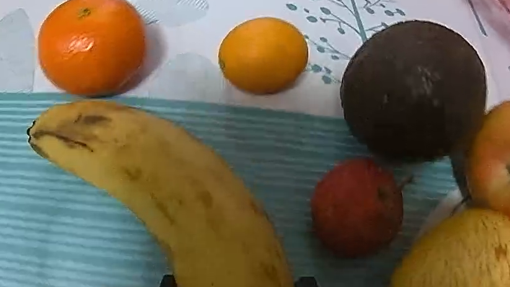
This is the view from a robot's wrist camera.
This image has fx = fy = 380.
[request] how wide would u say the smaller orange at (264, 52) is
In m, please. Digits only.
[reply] 0.032
